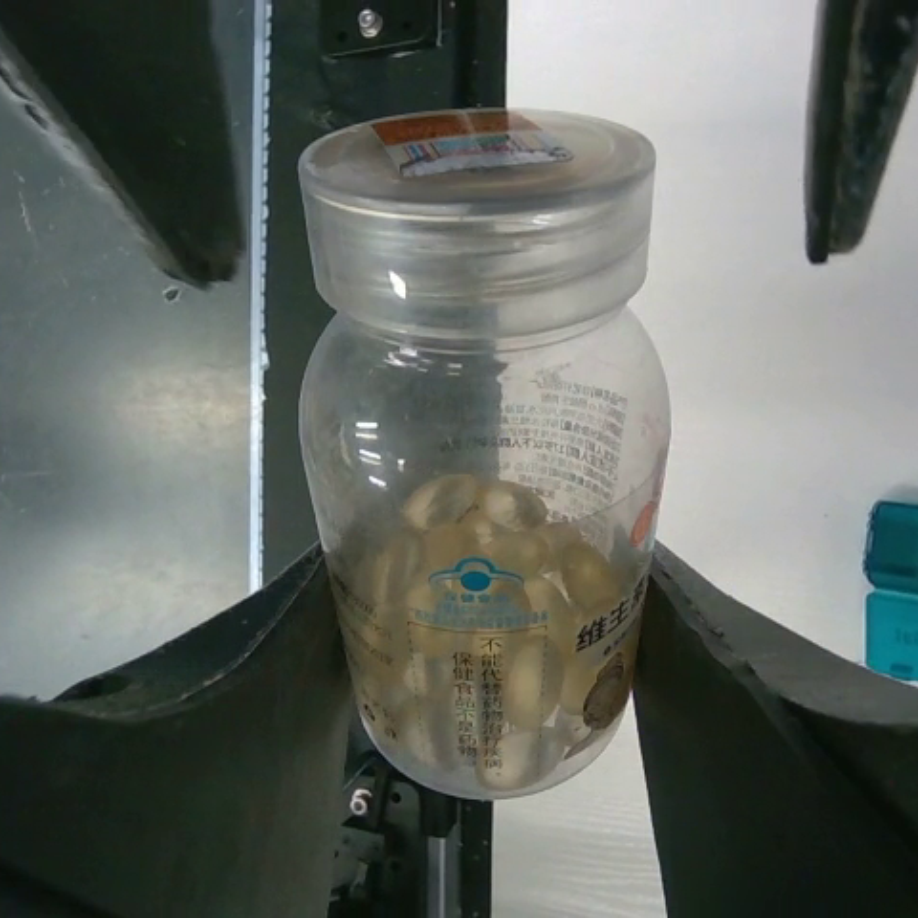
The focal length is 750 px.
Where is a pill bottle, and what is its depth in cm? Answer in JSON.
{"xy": [484, 400], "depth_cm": 8.6}
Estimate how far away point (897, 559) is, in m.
0.331
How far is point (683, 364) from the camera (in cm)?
37.7
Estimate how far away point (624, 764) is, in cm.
39.1
